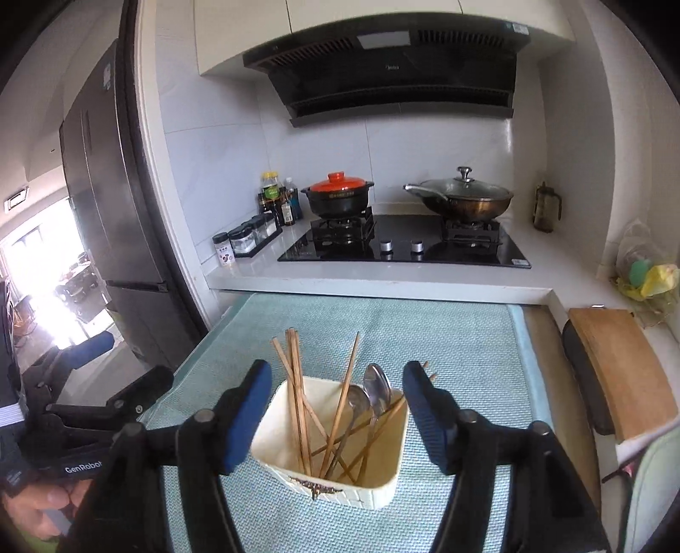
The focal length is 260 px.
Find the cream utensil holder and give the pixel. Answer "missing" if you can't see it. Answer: (374, 494)
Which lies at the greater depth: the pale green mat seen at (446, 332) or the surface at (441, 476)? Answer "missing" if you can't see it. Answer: pale green mat seen at (446, 332)
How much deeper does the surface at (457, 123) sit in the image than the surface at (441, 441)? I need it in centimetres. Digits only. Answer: 72.1
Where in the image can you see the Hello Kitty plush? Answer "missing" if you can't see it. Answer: missing
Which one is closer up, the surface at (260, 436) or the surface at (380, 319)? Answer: surface at (260, 436)
